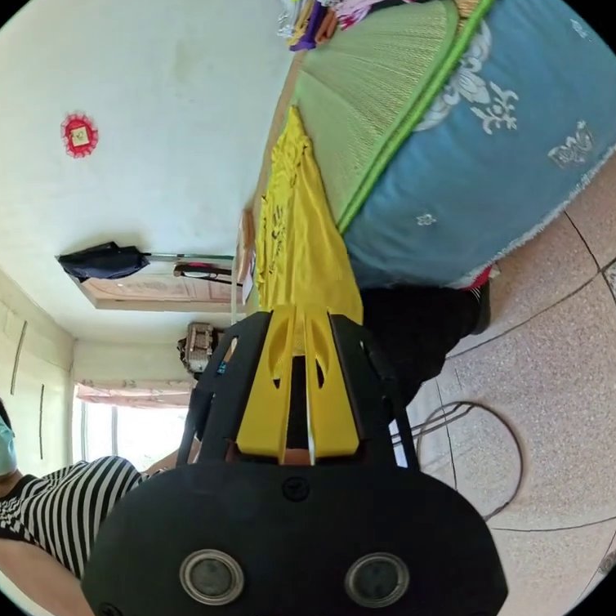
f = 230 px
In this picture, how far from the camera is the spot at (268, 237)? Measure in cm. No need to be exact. That's 107 cm.
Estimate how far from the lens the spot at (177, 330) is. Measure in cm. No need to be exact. Looks like 345 cm.
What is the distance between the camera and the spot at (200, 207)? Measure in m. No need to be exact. Maybe 1.64 m.
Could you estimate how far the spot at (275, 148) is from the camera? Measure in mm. Close to 920 mm.
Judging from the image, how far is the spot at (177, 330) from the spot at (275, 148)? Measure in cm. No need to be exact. Roughly 343 cm in a straight line.
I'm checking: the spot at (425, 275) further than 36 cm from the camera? Yes
